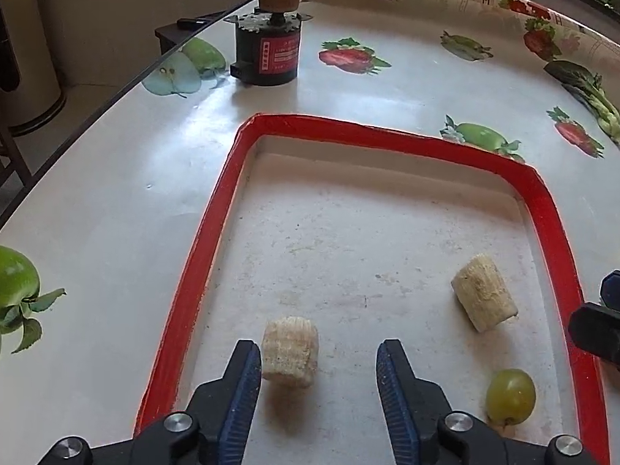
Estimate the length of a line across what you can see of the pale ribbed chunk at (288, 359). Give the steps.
Actual span ~ 2.9 cm
Opposite edges: (287, 384), (291, 316)
Apparent span = sqrt((291 - 287)**2 + (384 - 316)**2) = 68 px
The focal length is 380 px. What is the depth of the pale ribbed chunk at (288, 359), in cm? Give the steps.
Depth = focal length * actual span / apparent span = 380 * 2.9 / 68 = 16.2 cm
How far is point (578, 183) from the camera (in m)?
0.28
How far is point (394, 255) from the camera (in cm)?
21.1
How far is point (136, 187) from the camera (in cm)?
22.3
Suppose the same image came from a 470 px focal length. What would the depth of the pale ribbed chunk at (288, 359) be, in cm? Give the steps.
Depth = focal length * actual span / apparent span = 470 * 2.9 / 68 = 20.0 cm
